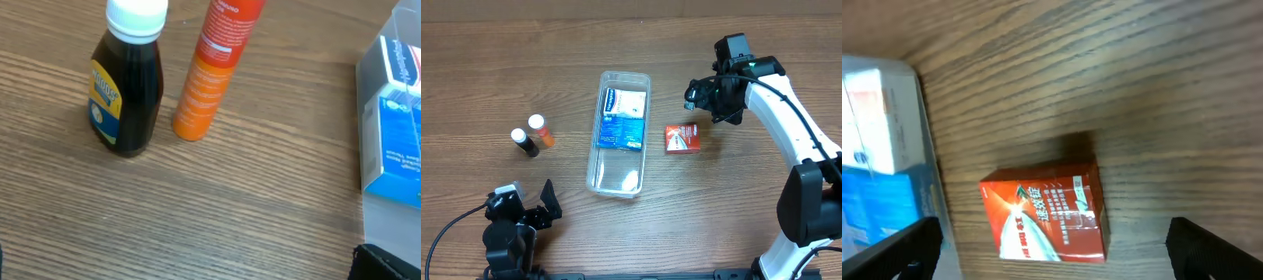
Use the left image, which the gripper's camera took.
(1) Robot, how far forward along the gripper's pointing direction is the white cap at pixel [136, 8] from your fingertips? No need to be exact.
Solution: 109 mm
(2) Robot, how far forward along the gripper's pointing direction is the orange tube at pixel [224, 37] from your fingertips? No need to be exact.
Solution: 130 mm
(3) gripper axis vs the orange tube at pixel [224, 37]: inside 20 mm?
Solution: No
(4) which way to nudge the arm for the white cap at pixel [136, 8], left or right
Solution: Left
(5) Please tell me how far I should go up or down in the end effector's frame to center on the white cap at pixel [136, 8]. No need to be exact.
Solution: 47 mm up
